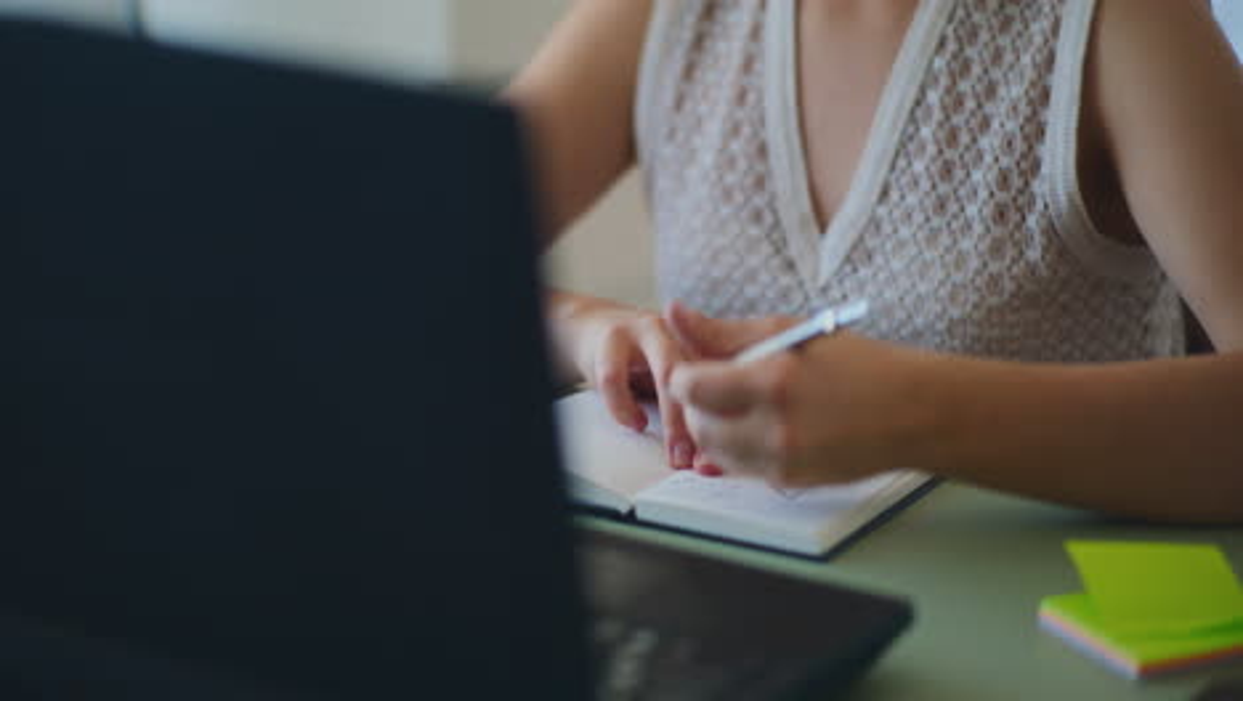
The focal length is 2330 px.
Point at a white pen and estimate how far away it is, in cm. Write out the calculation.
Location: (806, 330)
Opposite edges: (734, 362), (867, 304)
Size in pixels = √((867 − 734)² + (362 − 304)²) = 145 px
Physical size ≈ 6.3 cm
Distance = focal length × physical size ÷ size in pixels = 2330 × 6.3 ÷ 145 = 101.2 cm
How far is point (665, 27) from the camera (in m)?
1.451
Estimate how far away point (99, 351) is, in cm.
74.7
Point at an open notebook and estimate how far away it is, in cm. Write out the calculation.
Location: (710, 500)
Opposite edges: (567, 455), (867, 524)
Size in pixels = √((867 − 567)² + (524 − 455)²) = 308 px
Physical size ≈ 14.0 cm
Distance = focal length × physical size ÷ size in pixels = 2330 × 14.0 ÷ 308 = 105.9 cm
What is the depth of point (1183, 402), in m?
1.097
